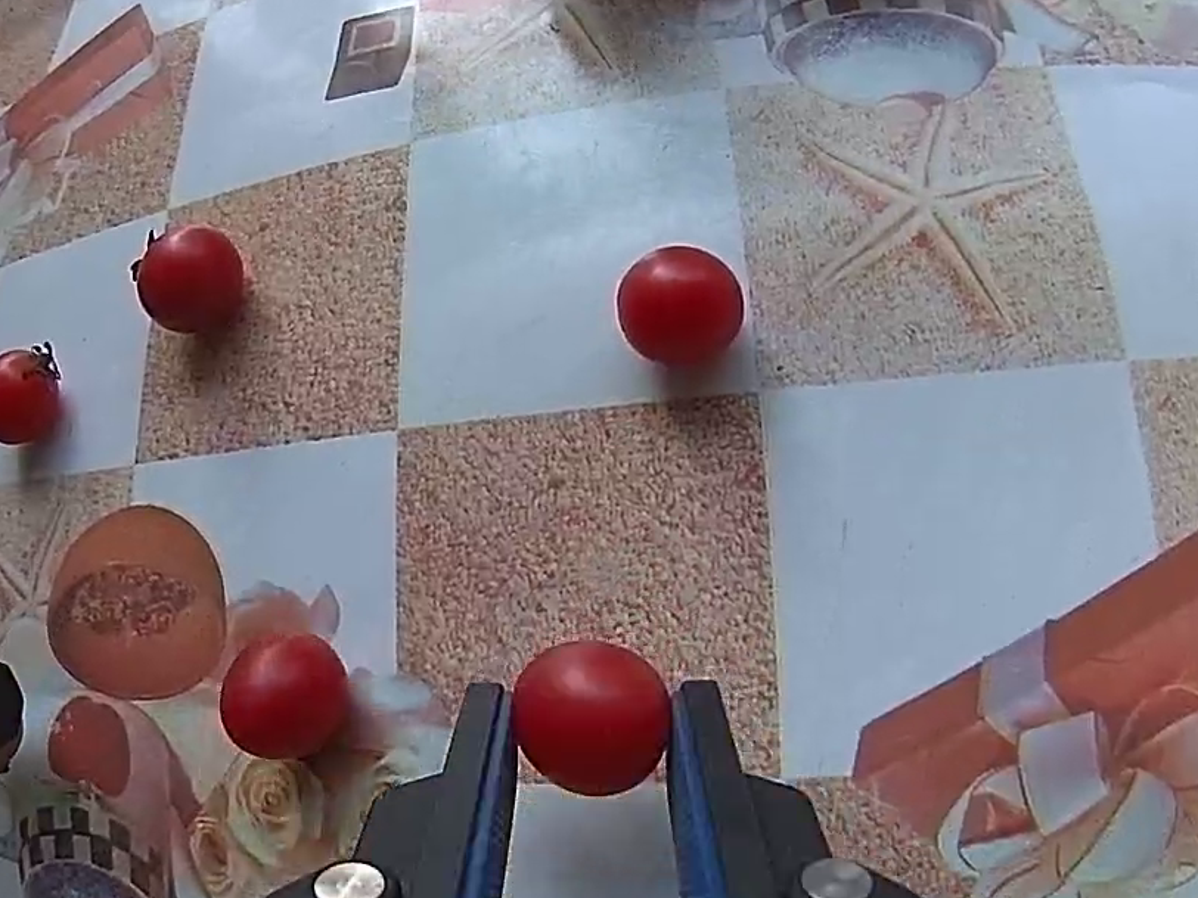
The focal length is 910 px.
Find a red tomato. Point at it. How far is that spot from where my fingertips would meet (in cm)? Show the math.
Where the fingertips would meet: at (593, 734), depth ~ 12.9 cm
Red tomato: at (587, 705), depth ~ 11.1 cm
Ahead = object depth - fingertip depth = 11.1 - 12.9 = -1.8 cm
Right of the fingertips ~ -0.1 cm
Down from the fingertips ~ -0.9 cm
Total distance = sqrt(ahead**2 + right**2 + down**2) = sqrt((-1.8)**2 + (-0.1)**2 + (-0.9)**2) = 2.0 cm
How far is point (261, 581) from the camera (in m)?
0.17
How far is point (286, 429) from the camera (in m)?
0.17
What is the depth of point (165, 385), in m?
0.18
